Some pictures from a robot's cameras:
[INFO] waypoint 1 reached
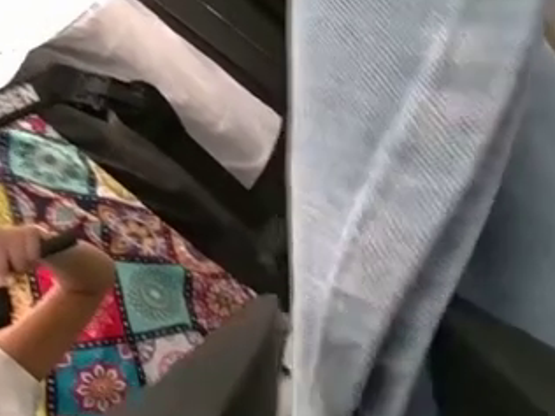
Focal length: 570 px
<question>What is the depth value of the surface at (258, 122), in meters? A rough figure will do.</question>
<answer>2.8</answer>
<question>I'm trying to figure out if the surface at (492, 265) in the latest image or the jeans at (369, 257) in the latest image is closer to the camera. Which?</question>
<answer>jeans at (369, 257) in the latest image</answer>
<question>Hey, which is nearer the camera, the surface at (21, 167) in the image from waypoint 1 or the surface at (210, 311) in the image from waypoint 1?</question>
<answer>surface at (21, 167) in the image from waypoint 1</answer>
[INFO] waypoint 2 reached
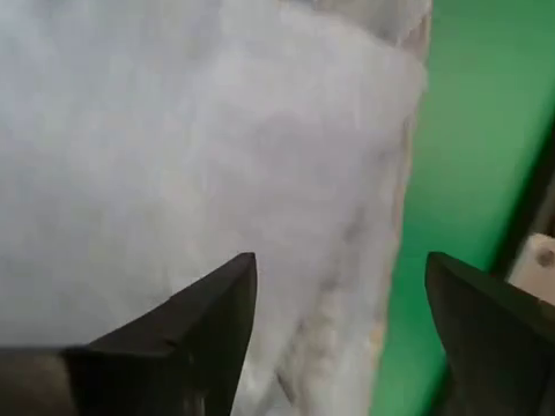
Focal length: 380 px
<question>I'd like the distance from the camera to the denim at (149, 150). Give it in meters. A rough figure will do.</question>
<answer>0.2</answer>
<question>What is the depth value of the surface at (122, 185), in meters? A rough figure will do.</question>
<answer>0.2</answer>
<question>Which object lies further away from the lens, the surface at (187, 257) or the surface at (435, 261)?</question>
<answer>surface at (187, 257)</answer>
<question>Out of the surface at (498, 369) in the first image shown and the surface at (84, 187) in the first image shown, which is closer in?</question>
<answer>surface at (498, 369) in the first image shown</answer>
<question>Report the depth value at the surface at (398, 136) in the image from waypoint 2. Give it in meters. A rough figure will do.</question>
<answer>0.2</answer>
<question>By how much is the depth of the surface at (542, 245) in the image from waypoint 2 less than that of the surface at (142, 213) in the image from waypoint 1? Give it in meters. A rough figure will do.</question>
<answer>2.0</answer>
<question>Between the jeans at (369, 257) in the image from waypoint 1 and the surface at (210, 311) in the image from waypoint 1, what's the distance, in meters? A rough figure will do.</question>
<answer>2.2</answer>
